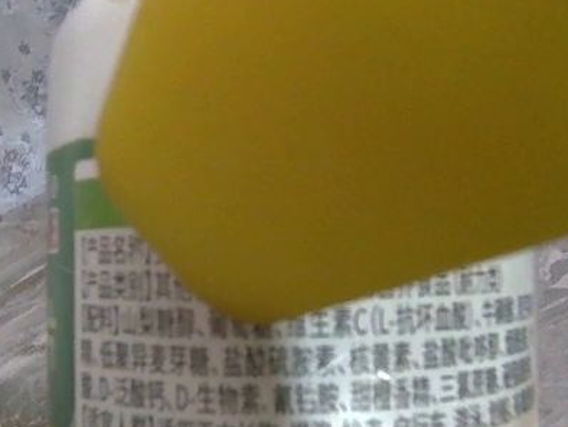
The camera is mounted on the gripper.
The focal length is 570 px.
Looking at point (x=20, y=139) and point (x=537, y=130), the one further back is point (x=20, y=139).
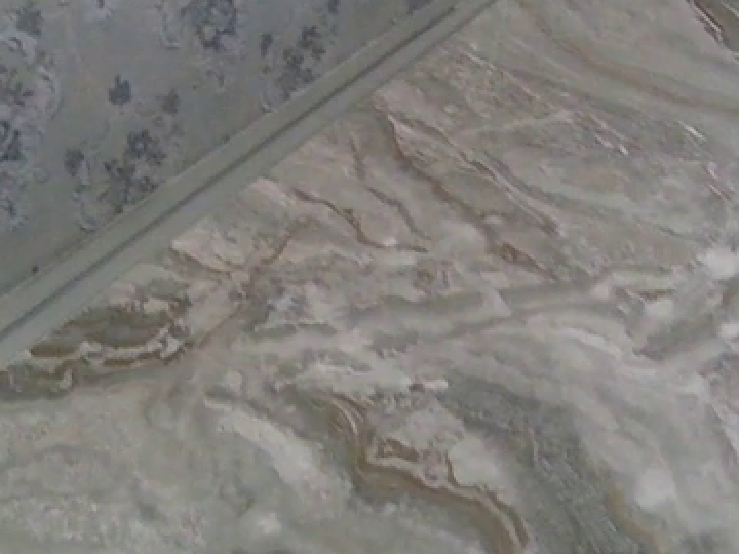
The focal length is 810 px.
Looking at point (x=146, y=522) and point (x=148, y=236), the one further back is point (x=148, y=236).
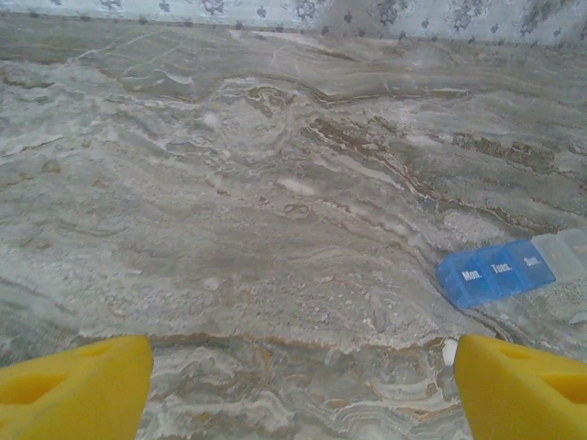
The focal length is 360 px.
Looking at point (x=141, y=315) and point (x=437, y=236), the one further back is point (x=437, y=236).
